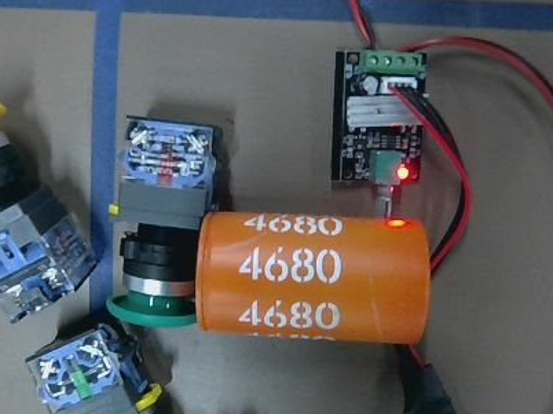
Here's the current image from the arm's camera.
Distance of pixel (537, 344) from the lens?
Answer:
26.5 centimetres
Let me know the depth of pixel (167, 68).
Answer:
25.6 centimetres
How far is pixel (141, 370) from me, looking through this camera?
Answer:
26.2 centimetres
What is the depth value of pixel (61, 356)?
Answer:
24.2 centimetres
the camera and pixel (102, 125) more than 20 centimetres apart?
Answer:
yes
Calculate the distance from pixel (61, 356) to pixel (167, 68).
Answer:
12.2 centimetres
